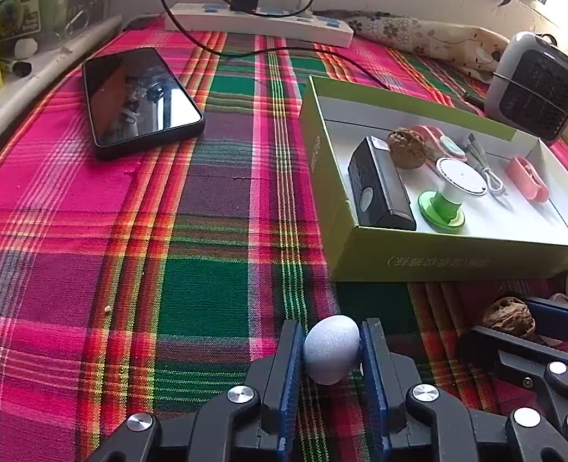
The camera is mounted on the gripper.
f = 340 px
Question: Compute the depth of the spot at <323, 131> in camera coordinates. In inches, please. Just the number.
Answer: 6.5

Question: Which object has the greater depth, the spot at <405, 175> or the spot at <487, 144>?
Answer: spot at <487, 144>

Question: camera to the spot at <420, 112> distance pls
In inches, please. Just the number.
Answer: 9.3

